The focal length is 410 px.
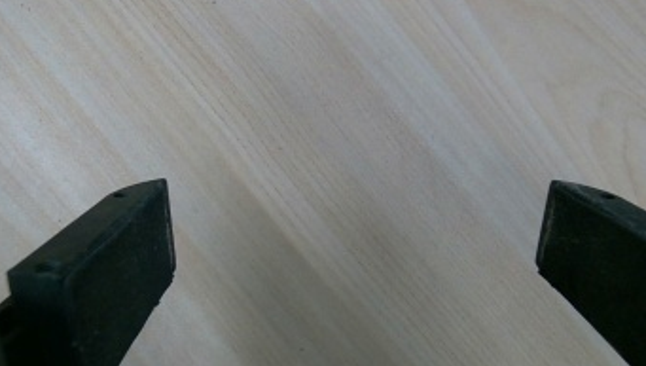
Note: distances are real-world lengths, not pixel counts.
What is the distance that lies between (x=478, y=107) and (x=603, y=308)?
0.280 ft

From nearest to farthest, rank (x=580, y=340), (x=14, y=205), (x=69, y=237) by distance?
(x=69, y=237) → (x=14, y=205) → (x=580, y=340)

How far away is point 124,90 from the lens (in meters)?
0.130

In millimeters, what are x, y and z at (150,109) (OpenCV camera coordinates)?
(-56, -24, 131)

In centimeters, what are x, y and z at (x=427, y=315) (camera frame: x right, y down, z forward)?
(3.5, 4.4, 13.9)

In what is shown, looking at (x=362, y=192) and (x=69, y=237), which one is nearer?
(x=69, y=237)

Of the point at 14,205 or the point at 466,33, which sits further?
the point at 466,33

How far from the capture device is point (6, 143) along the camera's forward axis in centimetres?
12.4

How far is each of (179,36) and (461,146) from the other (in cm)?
10.3

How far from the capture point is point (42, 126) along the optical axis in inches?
4.97

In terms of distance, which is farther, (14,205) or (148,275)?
(14,205)

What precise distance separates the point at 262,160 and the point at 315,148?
0.018 metres

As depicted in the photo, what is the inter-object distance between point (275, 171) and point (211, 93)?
0.033 m

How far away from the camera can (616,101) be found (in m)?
0.155

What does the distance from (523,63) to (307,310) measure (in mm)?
117

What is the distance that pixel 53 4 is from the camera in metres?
0.129

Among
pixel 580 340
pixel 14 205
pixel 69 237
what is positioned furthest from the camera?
pixel 580 340

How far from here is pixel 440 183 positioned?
143 mm

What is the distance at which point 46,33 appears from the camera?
0.421 feet

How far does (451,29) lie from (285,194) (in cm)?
8.5

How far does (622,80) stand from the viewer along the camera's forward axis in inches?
6.15

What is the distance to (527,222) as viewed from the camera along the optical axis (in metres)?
0.146

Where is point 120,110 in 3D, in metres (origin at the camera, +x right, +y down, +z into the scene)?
(-0.065, -0.023, 0.130)
